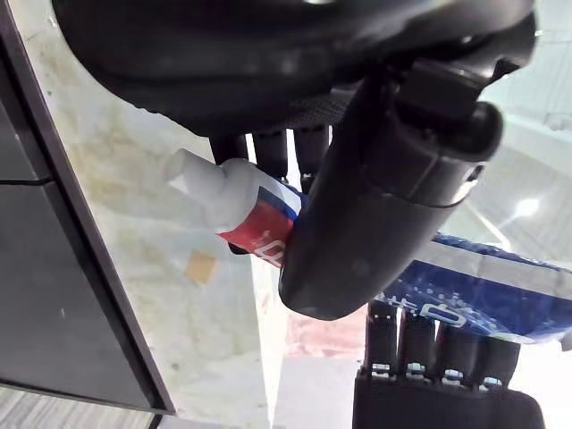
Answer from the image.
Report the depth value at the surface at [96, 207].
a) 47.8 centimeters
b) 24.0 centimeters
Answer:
b)
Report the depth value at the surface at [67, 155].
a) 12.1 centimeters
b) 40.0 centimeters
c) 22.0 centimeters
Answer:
c)
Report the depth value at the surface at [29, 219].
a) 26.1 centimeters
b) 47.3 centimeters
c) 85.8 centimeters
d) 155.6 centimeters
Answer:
a)
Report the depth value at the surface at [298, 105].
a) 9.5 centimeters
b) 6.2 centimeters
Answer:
b)
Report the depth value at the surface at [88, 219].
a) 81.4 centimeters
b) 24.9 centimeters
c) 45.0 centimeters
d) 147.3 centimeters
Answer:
b)
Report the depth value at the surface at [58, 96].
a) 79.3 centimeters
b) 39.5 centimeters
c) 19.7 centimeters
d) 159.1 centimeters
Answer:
c)
